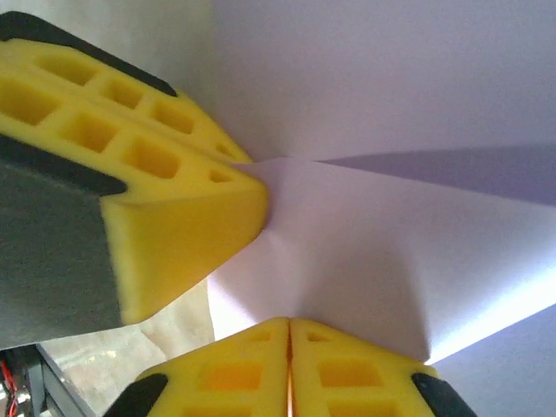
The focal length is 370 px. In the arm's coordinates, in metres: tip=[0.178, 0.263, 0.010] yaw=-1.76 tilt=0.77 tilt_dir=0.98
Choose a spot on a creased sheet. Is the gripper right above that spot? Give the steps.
Creased sheet: pixel (394, 241)
Spot straight below the gripper: (299, 332)
Offset right in the picture ≈ 0.025 m
Offset up in the picture ≈ 0.030 m
Picture right, in the arm's axes = (cos(yaw), sin(yaw)) = (cos(-1.76), sin(-1.76)) = (-0.188, -0.982)
Picture up, in the arm's axes = (-sin(yaw), cos(yaw)) = (0.982, -0.188)
Move = offset right × picture right + offset up × picture up = 0.025 × (-0.188, -0.982) + 0.030 × (0.982, -0.188) = (0.025, -0.030) m
Target = tip + move = (0.178, 0.263) + (0.025, -0.030) = (0.203, 0.233) m
Length of the move = √(0.025² + (-0.030)²) = 0.039 m
Lined up (within 0.02 m)? 0.039 ≥ 0.02, so no
